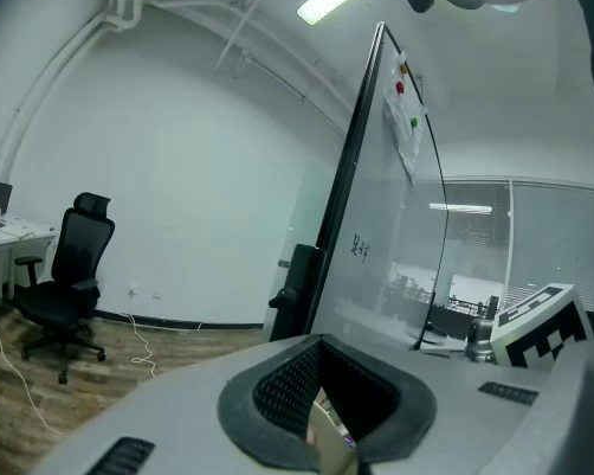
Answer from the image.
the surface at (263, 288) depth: 232 cm
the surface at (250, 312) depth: 224 cm
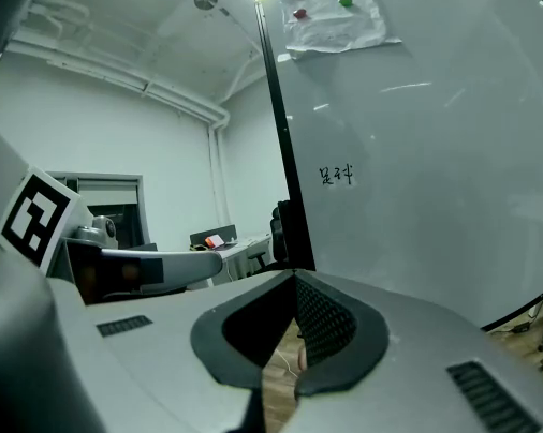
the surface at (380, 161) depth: 18 cm
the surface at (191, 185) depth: 231 cm
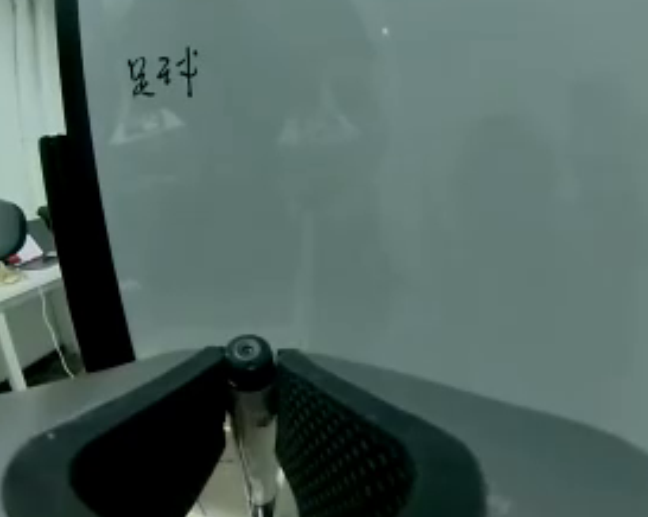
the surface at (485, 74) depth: 17 cm
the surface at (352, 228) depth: 20 cm
